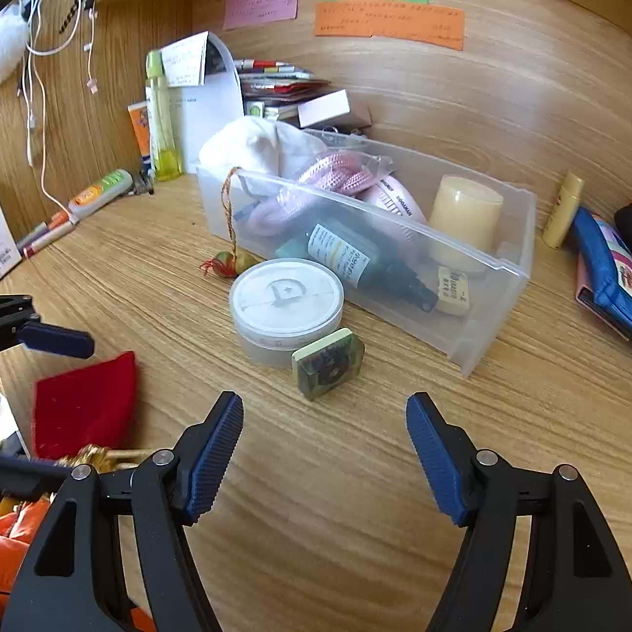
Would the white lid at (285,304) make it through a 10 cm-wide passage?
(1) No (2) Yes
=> 2
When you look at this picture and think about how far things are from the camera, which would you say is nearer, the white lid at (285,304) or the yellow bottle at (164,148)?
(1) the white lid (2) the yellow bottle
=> 1
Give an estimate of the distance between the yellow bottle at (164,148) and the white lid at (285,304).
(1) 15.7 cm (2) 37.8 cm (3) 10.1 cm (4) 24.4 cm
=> 2
